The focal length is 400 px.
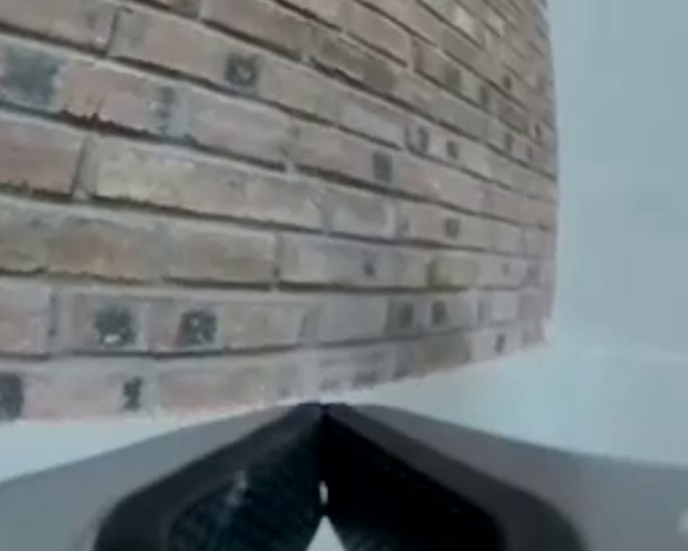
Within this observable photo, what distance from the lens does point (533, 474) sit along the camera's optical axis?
76 mm

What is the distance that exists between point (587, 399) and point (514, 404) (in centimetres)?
17.8

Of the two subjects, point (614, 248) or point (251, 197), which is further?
point (614, 248)

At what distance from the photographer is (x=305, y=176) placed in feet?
1.28

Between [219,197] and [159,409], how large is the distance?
187 mm

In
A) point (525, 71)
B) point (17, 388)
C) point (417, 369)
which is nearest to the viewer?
point (17, 388)

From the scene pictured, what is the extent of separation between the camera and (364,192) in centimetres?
44.5

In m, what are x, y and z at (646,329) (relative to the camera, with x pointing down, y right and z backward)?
(0.121, 0.588, -0.716)

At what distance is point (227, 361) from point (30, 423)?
0.550ft

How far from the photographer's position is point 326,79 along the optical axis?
1.297ft

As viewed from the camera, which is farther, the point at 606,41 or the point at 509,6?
the point at 606,41

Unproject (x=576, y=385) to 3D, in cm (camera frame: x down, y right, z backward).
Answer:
(23.8, 48.0, -80.0)

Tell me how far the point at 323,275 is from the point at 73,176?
0.829 ft

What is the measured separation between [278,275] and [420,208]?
0.739ft

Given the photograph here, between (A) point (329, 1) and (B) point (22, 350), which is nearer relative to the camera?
(B) point (22, 350)

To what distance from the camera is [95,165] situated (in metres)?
0.26

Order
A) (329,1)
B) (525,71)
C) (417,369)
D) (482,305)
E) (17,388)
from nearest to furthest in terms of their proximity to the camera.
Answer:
(17,388)
(329,1)
(417,369)
(482,305)
(525,71)

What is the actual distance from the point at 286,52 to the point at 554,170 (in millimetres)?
686

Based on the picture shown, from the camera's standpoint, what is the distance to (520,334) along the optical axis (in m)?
0.74

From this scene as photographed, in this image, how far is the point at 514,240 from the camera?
0.70 meters

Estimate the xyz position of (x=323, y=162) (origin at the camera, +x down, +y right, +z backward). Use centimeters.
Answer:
(-11.6, -2.0, -40.4)

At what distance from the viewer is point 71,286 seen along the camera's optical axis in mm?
260

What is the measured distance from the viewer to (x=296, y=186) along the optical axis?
0.39 metres
